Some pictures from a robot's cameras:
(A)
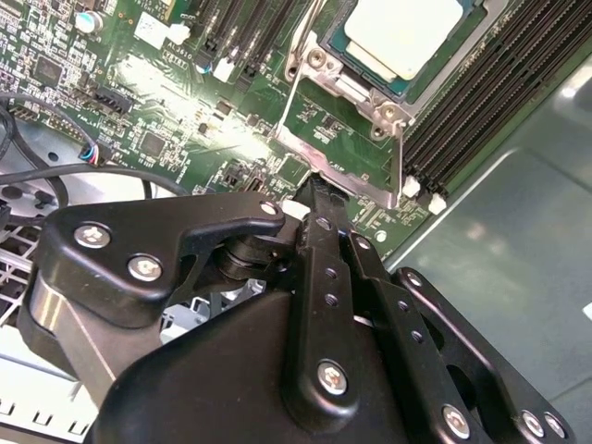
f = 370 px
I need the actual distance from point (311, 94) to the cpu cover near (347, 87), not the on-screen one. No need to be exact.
2 centimetres.
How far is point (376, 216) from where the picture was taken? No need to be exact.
23 centimetres.
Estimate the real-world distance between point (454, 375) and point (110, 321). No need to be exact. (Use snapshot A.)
9 centimetres.
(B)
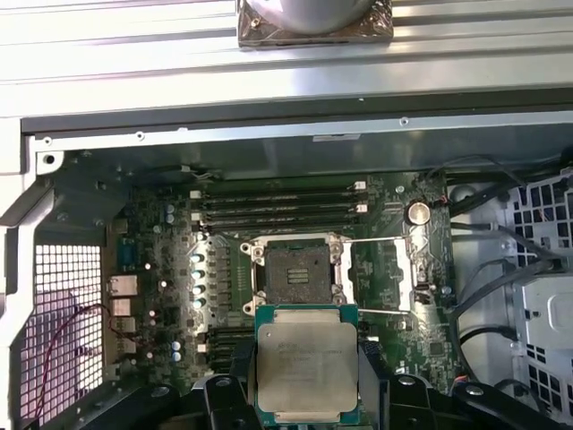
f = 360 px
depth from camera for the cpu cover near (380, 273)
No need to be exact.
32 centimetres.
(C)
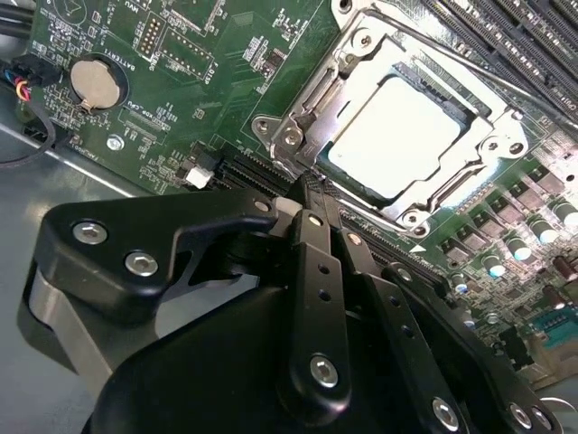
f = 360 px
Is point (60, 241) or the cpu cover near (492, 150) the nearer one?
Point (60, 241).
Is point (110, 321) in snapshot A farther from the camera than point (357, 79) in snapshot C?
No.
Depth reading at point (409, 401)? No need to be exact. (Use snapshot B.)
10 centimetres.
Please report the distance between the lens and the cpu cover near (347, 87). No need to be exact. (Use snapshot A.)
18 centimetres.
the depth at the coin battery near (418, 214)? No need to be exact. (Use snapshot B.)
32 centimetres.
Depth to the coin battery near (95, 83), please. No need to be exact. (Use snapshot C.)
14 centimetres.
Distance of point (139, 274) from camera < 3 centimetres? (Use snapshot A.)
No.
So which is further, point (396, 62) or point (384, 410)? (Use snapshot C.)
Point (396, 62).
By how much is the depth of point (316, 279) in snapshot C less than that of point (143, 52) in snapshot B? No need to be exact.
27 centimetres.
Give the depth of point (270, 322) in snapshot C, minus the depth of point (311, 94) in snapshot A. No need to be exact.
-11 centimetres.
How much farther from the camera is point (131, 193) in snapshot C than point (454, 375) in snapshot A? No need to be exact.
8 centimetres.
